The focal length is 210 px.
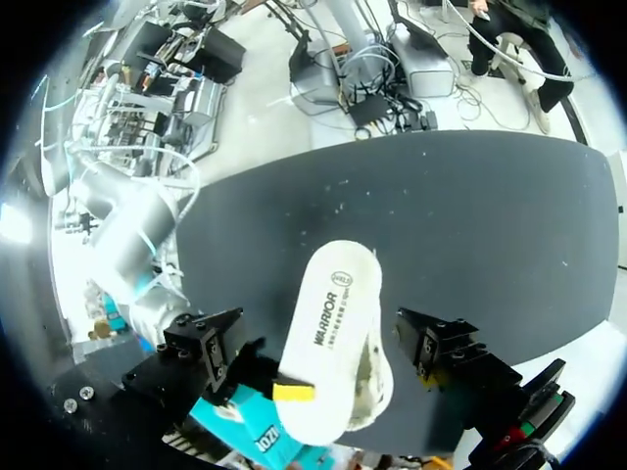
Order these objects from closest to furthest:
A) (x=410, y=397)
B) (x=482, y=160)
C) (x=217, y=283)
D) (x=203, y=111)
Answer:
(x=482, y=160), (x=410, y=397), (x=217, y=283), (x=203, y=111)

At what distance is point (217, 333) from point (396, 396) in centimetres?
36.4

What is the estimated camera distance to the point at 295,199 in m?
0.34

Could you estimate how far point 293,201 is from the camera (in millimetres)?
341

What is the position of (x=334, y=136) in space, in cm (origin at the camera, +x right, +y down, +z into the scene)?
(8.0, -53.2, 96.8)

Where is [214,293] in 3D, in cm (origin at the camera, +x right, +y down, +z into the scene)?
(-26.3, 13.3, 46.1)

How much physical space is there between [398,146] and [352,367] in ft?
0.93

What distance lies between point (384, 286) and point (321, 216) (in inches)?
5.56

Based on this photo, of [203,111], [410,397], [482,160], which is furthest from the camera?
[203,111]

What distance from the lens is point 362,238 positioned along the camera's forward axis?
11.58 inches

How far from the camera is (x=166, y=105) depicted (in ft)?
4.05

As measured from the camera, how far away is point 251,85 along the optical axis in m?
1.35

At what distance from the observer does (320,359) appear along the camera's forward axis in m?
0.17

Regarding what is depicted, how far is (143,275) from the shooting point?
0.22 m

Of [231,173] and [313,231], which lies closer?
[313,231]

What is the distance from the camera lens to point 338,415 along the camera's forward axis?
0.15 meters

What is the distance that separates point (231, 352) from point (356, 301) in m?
0.11

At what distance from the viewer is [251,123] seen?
133.9 cm

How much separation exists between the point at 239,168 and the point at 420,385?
1576mm

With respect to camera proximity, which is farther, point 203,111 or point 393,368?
point 203,111

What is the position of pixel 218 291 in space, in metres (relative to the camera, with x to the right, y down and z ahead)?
(-0.242, 0.124, 0.451)

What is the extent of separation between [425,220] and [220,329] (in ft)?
0.87

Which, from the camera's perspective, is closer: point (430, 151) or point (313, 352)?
point (313, 352)
